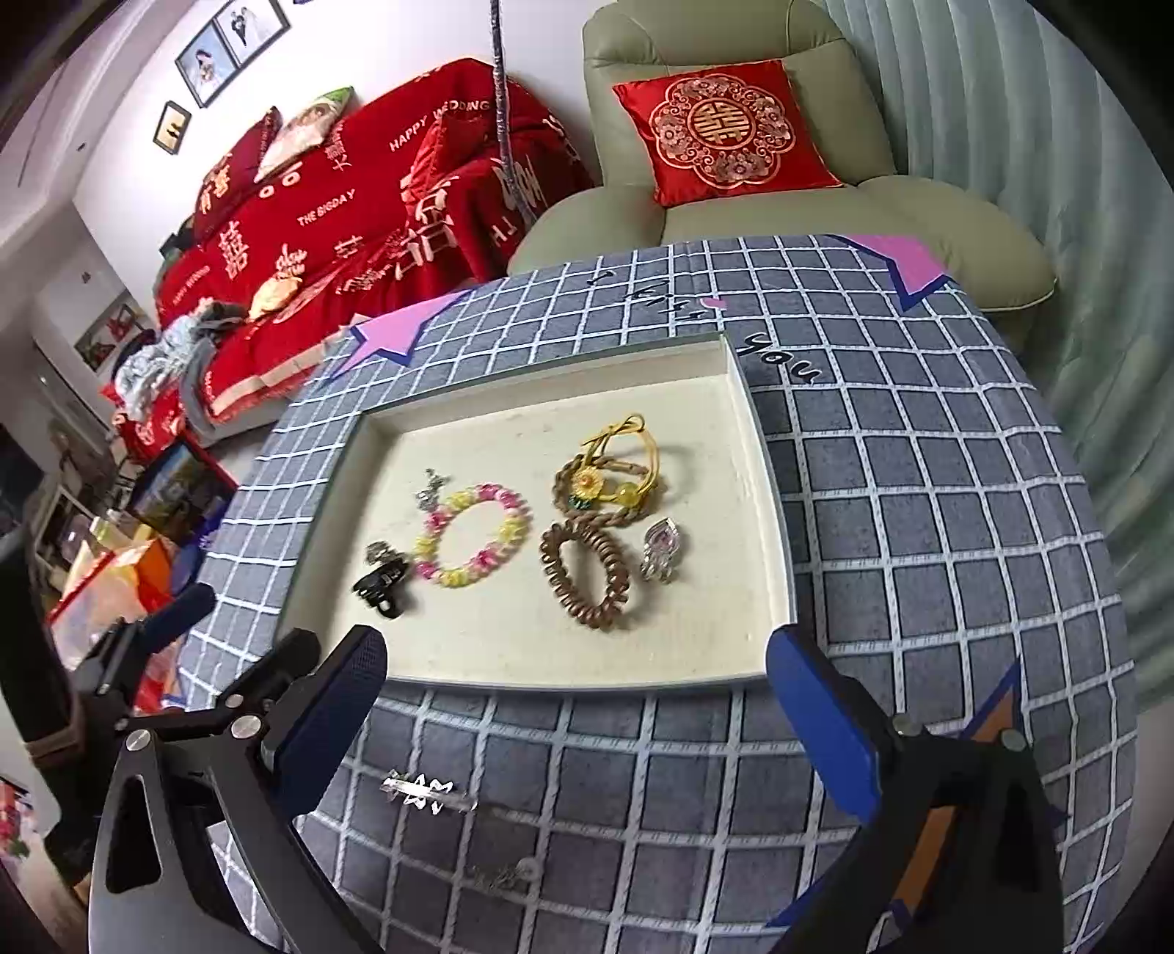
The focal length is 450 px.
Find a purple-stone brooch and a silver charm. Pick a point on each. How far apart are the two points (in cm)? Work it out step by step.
Purple-stone brooch: at (662, 547), depth ≈ 22.3 cm
Silver charm: at (381, 552), depth ≈ 26.3 cm
Gap in the image plane ≈ 16.5 cm
Depth gap = 26.3 − 22.3 = 4.0 cm
Total distance = √(gap in the image plane² + depth gap²) = √(16.5² + 4.0²) = 17.0 cm
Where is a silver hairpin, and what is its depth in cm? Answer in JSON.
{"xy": [426, 793], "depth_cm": 18.6}
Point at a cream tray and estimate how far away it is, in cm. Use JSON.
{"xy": [761, 470], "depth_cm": 21.0}
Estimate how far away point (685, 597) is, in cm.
21.0
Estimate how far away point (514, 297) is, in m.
0.449
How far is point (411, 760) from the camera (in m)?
0.199
